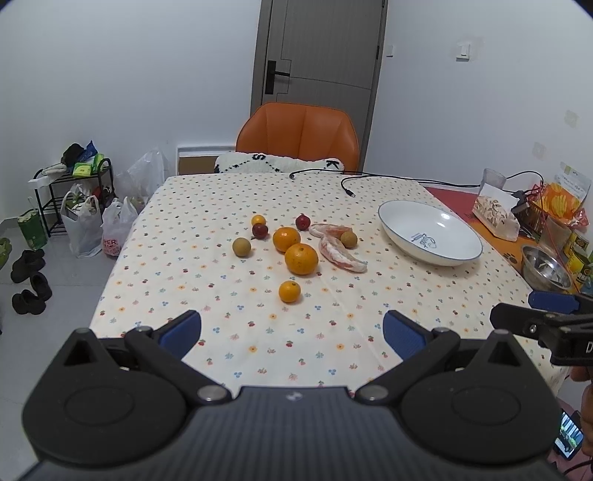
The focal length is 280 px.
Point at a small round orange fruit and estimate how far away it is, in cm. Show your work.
Pixel: (301, 259)
Edge pixels: (284, 259), (318, 259)
Size in pixels = 318 - 284 = 34 px
Real size ≈ 4.3 cm
Distance = focal length * real size / size in pixels = 280 * 4.3 / 34 = 35.4 cm
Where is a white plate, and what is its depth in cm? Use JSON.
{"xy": [433, 236], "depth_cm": 48.9}
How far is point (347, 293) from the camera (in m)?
0.341
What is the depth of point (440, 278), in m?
0.386
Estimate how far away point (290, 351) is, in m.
0.261
